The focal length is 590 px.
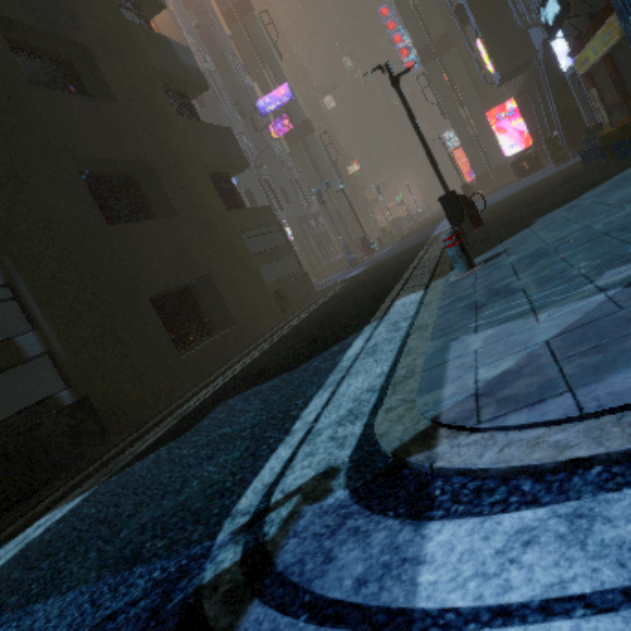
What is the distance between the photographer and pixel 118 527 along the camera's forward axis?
419 centimetres

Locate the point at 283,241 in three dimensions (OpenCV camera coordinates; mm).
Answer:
(-1136, -2575, 20857)

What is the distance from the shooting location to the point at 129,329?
10.9m

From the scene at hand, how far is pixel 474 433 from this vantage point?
8.64ft

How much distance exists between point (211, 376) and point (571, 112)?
1589cm

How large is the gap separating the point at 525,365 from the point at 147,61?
1680cm

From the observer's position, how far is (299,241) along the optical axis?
1554 inches

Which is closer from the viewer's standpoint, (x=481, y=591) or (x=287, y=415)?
(x=481, y=591)

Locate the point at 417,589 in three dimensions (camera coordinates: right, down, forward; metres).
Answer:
(0.31, 0.85, 1.78)

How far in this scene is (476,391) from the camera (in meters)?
3.07

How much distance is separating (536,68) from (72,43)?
16709 mm

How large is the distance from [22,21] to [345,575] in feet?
44.9

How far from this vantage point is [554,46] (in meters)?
19.2

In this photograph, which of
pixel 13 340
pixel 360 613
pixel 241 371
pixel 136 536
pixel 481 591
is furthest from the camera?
pixel 241 371

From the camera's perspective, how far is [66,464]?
8.14 m

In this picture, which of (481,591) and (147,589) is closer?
(481,591)

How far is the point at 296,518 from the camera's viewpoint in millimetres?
2770

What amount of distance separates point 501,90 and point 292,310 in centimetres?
2918

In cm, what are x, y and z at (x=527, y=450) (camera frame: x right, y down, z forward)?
(81, 52, 224)

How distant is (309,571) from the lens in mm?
2220

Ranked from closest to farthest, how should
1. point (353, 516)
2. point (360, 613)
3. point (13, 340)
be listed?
point (360, 613), point (353, 516), point (13, 340)

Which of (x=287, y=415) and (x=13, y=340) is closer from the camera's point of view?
(x=287, y=415)

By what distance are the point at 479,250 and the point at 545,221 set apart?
1.02m
